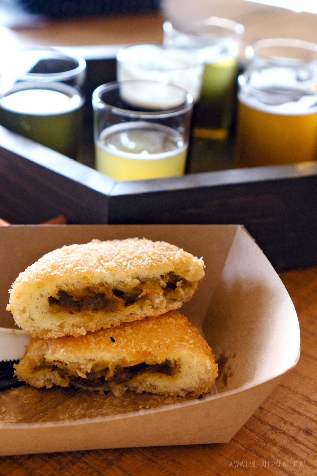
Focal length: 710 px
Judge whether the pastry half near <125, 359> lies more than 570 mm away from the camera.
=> No
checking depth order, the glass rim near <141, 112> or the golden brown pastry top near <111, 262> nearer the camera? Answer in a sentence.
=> Of the two, the glass rim near <141, 112> and the golden brown pastry top near <111, 262>, the one nearest the camera is the golden brown pastry top.
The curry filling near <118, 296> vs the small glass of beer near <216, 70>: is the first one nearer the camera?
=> Yes
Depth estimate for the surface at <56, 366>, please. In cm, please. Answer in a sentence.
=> Relative to the camera, the surface at <56, 366> sits at a depth of 31.7 cm.
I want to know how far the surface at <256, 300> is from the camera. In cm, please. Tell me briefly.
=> The surface at <256, 300> is at a depth of 33.3 cm.
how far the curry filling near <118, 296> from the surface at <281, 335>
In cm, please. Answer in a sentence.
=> distance from the curry filling near <118, 296> to the surface at <281, 335> is roughly 7.5 cm
